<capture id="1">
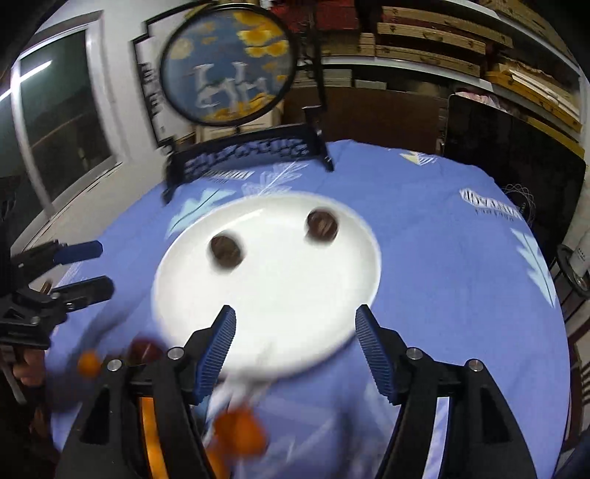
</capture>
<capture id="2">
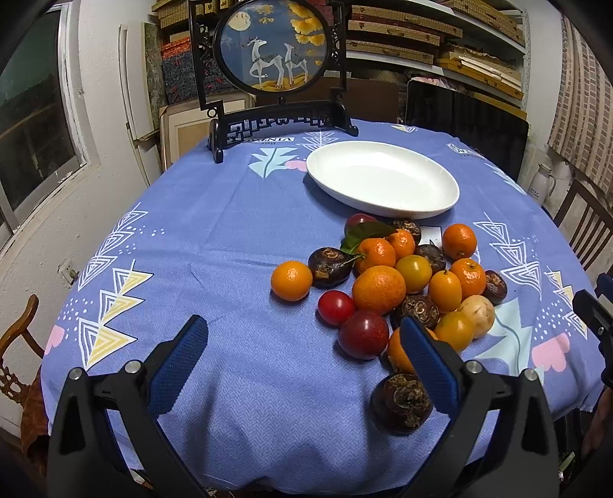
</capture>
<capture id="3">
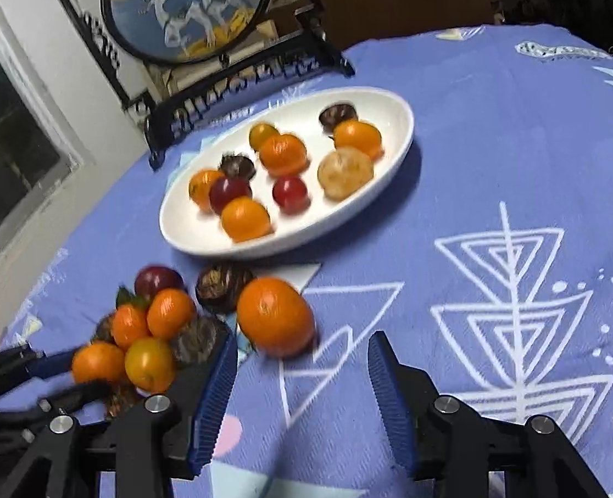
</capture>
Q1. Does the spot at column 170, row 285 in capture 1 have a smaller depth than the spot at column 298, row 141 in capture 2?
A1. yes

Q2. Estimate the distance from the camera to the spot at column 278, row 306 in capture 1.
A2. approx. 230 millimeters

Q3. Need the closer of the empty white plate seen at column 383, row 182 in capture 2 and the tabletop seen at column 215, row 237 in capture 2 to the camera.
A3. the tabletop

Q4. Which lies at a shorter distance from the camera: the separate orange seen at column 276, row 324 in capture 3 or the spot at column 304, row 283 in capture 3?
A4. the separate orange seen at column 276, row 324 in capture 3

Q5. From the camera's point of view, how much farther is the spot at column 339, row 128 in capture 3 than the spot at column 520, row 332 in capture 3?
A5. approx. 141 millimeters

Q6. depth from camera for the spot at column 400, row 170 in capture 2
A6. approx. 408 millimeters

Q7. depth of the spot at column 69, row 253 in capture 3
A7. approx. 446 millimeters

